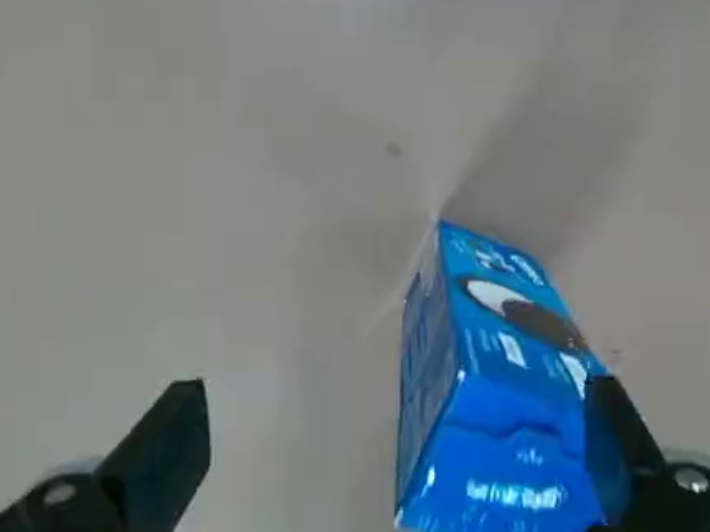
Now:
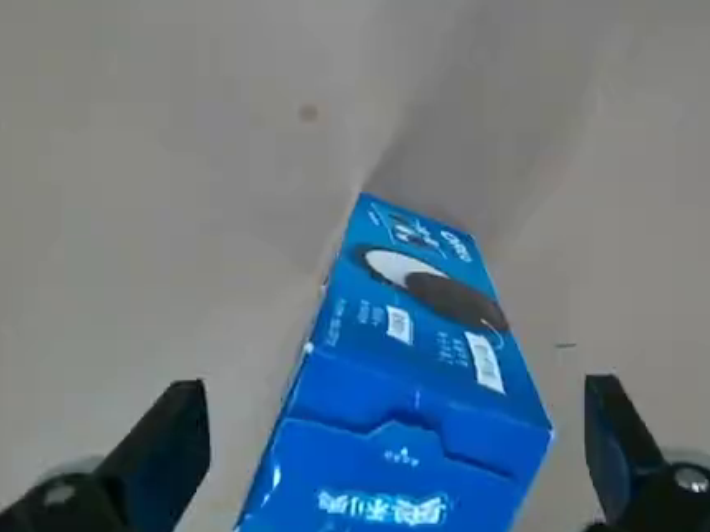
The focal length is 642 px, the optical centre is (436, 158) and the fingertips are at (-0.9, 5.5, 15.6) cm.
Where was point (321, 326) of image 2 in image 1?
[462, 353]
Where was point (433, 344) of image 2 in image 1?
[542, 366]
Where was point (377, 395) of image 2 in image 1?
[511, 409]
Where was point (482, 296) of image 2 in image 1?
[560, 317]
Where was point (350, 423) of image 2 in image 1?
[491, 430]
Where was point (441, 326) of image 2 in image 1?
[541, 349]
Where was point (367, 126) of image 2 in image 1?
[444, 159]
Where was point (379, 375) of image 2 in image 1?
[513, 394]
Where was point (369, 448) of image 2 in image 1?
[505, 449]
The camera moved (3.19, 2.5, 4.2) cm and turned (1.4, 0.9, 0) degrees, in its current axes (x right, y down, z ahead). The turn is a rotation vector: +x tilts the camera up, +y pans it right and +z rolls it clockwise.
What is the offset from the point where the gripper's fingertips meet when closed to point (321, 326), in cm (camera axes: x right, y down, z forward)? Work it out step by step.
Same point in image 1: (462, 353)
Lens distortion: small
Corrected for the turn = (462, 353) rotated by (-1.4, -0.9, 0) degrees = (452, 370)
Parallax in x = 452 - 321 = 131 px
Pixels from centre = 452 - 436 = 16 px
Depth = (focal length · move right - pixels from centre · move ahead) / parallax = (642 · 3.19 - 16 · 4.2) / 131 = (2047.98 - 67.2) / 131 = 1980.78 / 131 = 15.1 cm
Right of the camera = (x - centre x) · depth / focal length = (321 - 436) · 15.1 / 642 = -2.7 cm
Down from the camera = (y - centre y) · depth / focal length = (326 - 158) · 15.1 / 642 = 4.0 cm
Offset = (right, down, depth) - fingertips = (-2.7, 4.0, 15.1) - (-0.9, 5.5, 15.6) = (-1.8, -1.5, -0.5) cm
Between the fingers? maybe
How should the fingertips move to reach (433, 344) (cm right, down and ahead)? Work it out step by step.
Same point in image 1: (542, 366)
Lens distortion: small
Corrected for the turn = (542, 366) rotated by (-1.4, -0.9, 0) degrees = (532, 383)
Parallax in x = 532 - 433 = 99 px
Pixels from centre = 532 - 436 = 96 px
Depth = (focal length · move right - pixels from centre · move ahead) / parallax = (642 · 3.19 - 96 · 4.2) / 99 = (2047.98 - 403.2) / 99 = 1644.78 / 99 = 16.6 cm
Right of the camera = (x - centre x) · depth / focal length = (433 - 436) · 16.6 / 642 = -0.1 cm
Down from the camera = (y - centre y) · depth / focal length = (344 - 158) · 16.6 / 642 = 4.8 cm
Offset = (right, down, depth) - fingertips = (-0.1, 4.8, 16.6) - (-0.9, 5.5, 15.6) = (0.8, -0.7, 1.0) cm
Between the fingers? maybe
